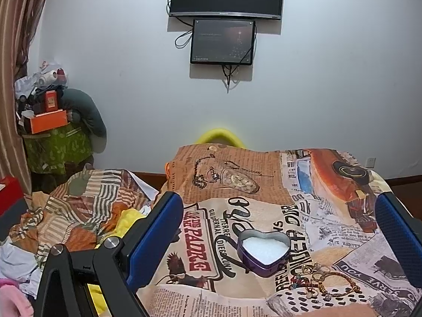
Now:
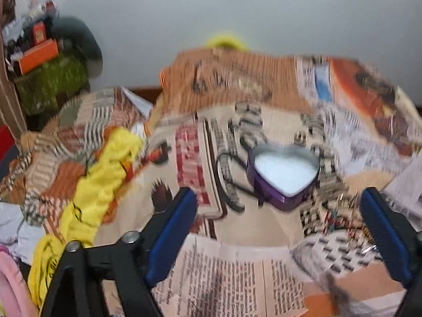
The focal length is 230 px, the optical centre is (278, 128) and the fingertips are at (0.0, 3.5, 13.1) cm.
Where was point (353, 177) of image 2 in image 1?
[316, 253]
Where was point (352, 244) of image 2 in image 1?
[309, 296]
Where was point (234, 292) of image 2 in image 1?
out of view
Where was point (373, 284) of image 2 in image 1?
out of view
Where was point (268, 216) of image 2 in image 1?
[252, 279]
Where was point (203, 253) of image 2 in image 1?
[206, 299]
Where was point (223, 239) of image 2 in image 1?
[220, 293]
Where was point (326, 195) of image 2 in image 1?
[295, 265]
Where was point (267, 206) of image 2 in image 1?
[251, 273]
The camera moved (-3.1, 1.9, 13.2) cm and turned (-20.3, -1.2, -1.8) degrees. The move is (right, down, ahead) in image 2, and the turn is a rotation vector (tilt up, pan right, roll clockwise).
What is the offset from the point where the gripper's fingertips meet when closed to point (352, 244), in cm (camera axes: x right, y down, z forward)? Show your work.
In image 1: (309, 296)
Lens distortion: too large to triangulate
Depth by eye ≈ 20.8 cm
Right of the camera ≈ 7.7 cm
Down from the camera ≈ 12.1 cm
Offset = (right, down, depth) - fingertips = (7.7, 12.1, 20.8) - (0.0, 3.5, 13.1) = (7.7, 8.6, 7.7) cm
Between the fingers? no
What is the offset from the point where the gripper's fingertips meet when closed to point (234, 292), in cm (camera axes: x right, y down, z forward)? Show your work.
In image 1: out of view, so can't triangulate
Depth by eye ≈ 16.7 cm
Right of the camera ≈ -4.0 cm
Down from the camera ≈ 14.9 cm
Offset = (right, down, depth) - fingertips = (-4.0, 14.9, 16.7) - (0.0, 3.5, 13.1) = (-4.0, 11.4, 3.6) cm
Between the fingers? no
